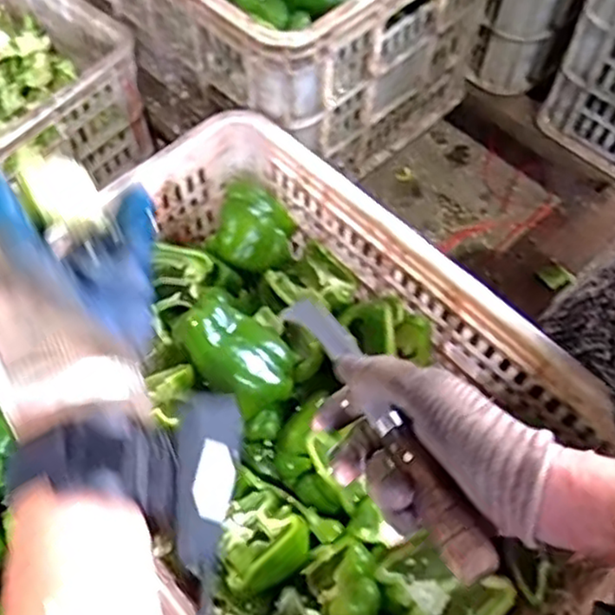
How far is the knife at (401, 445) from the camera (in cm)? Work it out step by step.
Edges: (306, 298), (487, 576)
Actual size across the view ≈ 19.7 cm
Apparent size = √((487 − 306)² + (576 − 298)²) = 332 px
Focal length ≈ 680 px
Distance = focal length × actual size / apparent size = 680 × 19.7 / 332 = 40.3 cm
